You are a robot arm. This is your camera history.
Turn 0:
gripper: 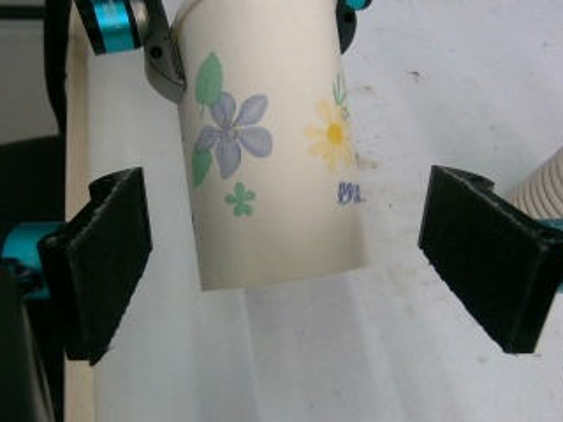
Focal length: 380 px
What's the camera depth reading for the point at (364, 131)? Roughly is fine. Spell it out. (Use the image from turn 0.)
Two hundred eighty-one millimetres

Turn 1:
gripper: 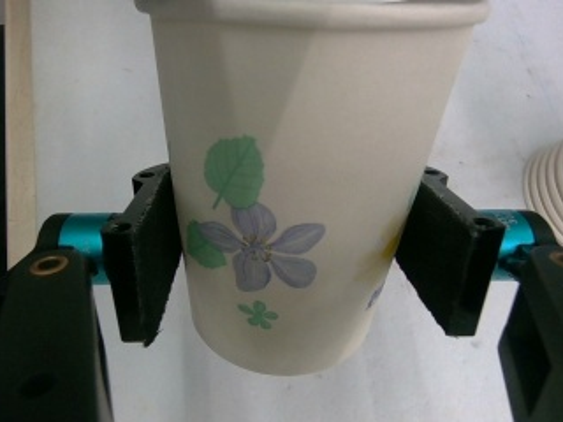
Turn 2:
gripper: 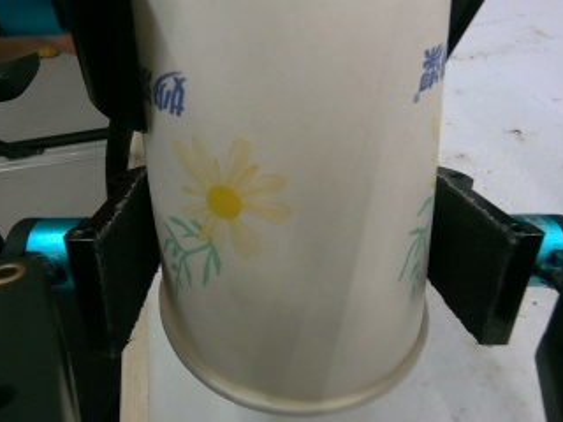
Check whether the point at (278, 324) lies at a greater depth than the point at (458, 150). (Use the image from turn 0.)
No

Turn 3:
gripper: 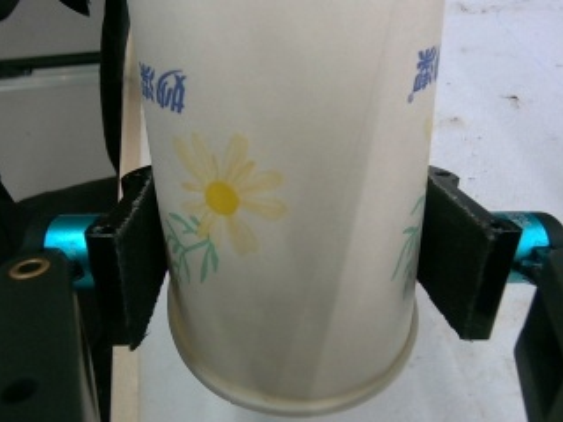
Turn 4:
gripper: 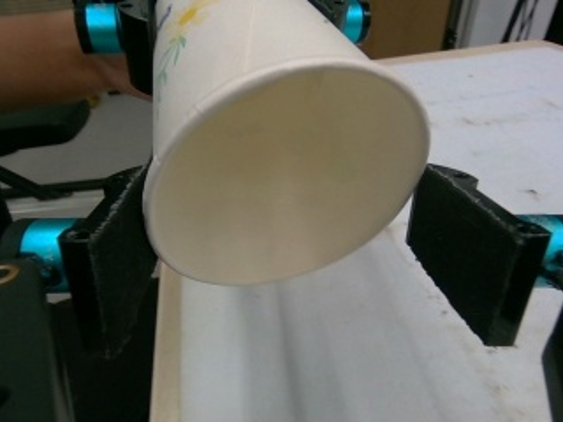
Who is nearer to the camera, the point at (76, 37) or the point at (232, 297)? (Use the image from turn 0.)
The point at (232, 297)

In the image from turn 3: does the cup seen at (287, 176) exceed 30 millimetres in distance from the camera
Yes

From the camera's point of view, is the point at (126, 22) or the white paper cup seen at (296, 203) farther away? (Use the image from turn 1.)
The point at (126, 22)

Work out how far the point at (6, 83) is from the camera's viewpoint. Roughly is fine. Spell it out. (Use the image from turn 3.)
One thousand two hundred fifteen millimetres

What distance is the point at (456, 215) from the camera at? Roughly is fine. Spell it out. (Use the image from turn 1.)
Seventy-seven millimetres

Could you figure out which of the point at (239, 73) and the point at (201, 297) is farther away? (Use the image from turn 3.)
The point at (201, 297)

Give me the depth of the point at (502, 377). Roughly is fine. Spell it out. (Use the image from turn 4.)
One hundred eighty-four millimetres

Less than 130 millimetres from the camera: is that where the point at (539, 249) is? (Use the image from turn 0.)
Yes

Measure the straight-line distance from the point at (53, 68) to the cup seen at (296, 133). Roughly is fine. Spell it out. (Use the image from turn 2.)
Two thousand one hundred fifty-two millimetres

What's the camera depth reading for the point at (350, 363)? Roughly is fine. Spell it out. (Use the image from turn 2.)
Eighty-four millimetres

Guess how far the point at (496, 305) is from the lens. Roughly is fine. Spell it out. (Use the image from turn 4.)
Seventy-seven millimetres

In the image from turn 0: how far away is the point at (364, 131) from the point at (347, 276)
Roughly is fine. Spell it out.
One hundred sixteen millimetres

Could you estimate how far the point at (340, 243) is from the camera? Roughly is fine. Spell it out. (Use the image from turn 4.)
One hundred nineteen millimetres

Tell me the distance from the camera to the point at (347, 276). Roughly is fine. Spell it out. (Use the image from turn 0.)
Two hundred nineteen millimetres

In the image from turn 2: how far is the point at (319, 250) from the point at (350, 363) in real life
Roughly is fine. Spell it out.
Twenty-nine millimetres

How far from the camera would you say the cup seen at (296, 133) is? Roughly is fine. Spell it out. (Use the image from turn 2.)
Sixty-four millimetres

